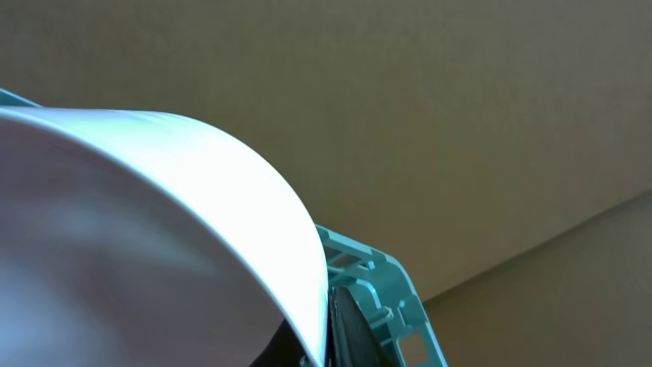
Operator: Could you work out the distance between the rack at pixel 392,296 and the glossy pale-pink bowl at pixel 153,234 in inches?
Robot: about 11.1 in
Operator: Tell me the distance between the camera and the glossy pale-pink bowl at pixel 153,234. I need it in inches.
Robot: about 5.0 in
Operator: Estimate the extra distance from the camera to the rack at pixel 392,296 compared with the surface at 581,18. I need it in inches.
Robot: about 4.5 in
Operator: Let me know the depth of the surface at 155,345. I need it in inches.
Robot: about 5.3 in
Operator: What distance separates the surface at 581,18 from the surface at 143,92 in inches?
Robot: about 12.4 in
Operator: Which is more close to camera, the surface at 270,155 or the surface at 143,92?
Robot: the surface at 143,92
